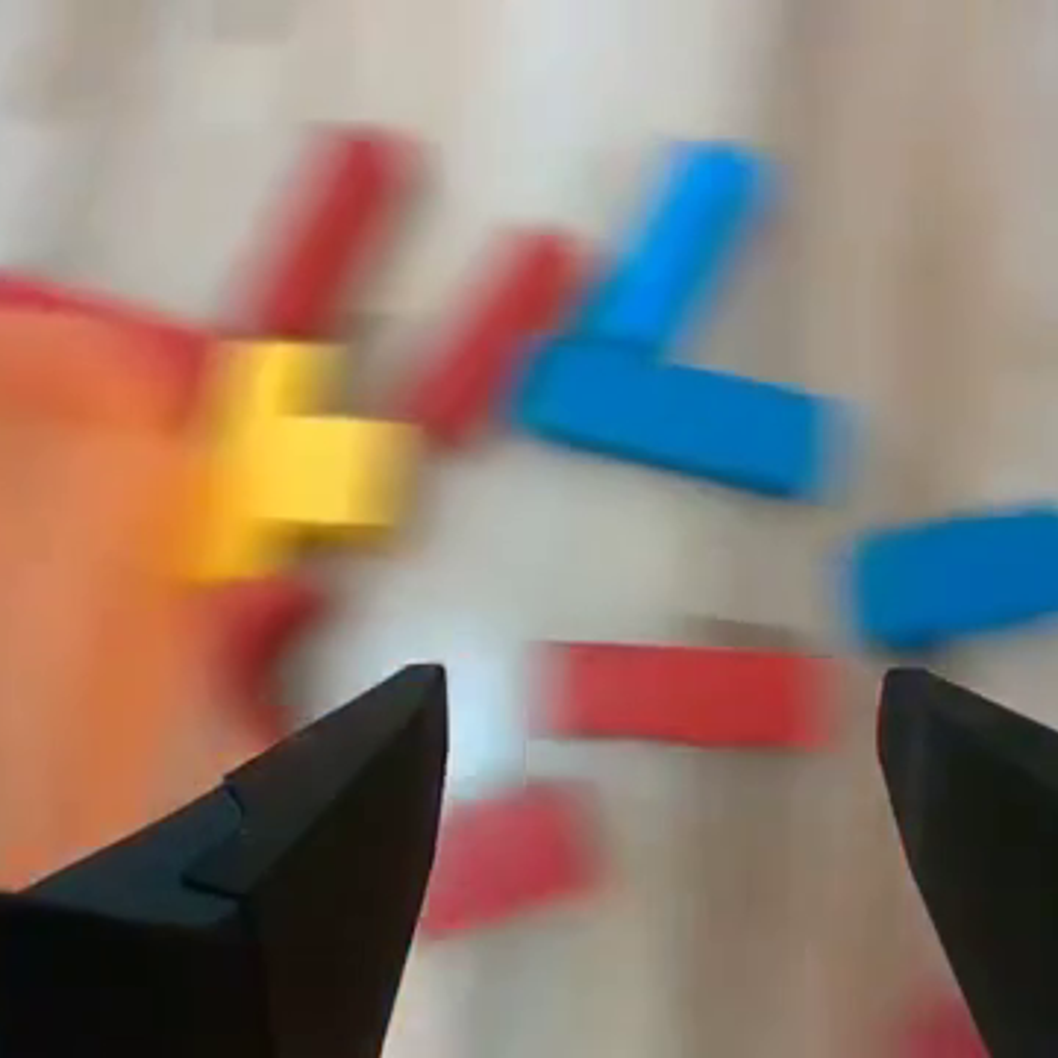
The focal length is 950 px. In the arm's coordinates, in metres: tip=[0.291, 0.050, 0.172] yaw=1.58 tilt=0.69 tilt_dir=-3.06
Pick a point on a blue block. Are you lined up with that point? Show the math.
Blue block: at (965, 574)
Spot straight below the gripper: (653, 806)
Error right in the picture ~ 0.082 m
Error up in the picture ~ 0.056 m
Picture right, in the arm's axes = (cos(yaw), sin(yaw)) = (cos(1.58), sin(1.58)) = (-0.009, 1.000)
Picture up, in the arm's axes = (-sin(yaw), cos(yaw)) = (-1.000, -0.009)
Move = error right * picture right + error up * picture up = 0.082 * (-0.009, 1.000) + 0.056 * (-1.000, -0.009) = (-0.057, 0.081) m
Target = tip + move = (0.291, 0.050) + (-0.057, 0.081) = (0.234, 0.131) m
Length of the move = sqrt((-0.057)**2 + 0.081**2) = 0.099 m
Lined up (within 0.02 m)? 0.099 >= 0.02, so no
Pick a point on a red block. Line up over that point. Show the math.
Red block: at (703, 695)
Spot straight below the gripper: (653, 806)
Error right in the picture ~ 0.014 m
Error up in the picture ~ 0.028 m
Picture right, in the arm's axes = (cos(yaw), sin(yaw)) = (cos(1.58), sin(1.58)) = (-0.009, 1.000)
Picture up, in the arm's axes = (-sin(yaw), cos(yaw)) = (-1.000, -0.009)
Move = error right * picture right + error up * picture up = 0.014 * (-0.009, 1.000) + 0.028 * (-1.000, -0.009) = (-0.028, 0.014) m
Target = tip + move = (0.291, 0.050) + (-0.028, 0.014) = (0.263, 0.064) m
Length of the move = sqrt((-0.028)**2 + 0.014**2) = 0.031 m
Lined up already (within 0.02 m)? 0.031 >= 0.02, so no
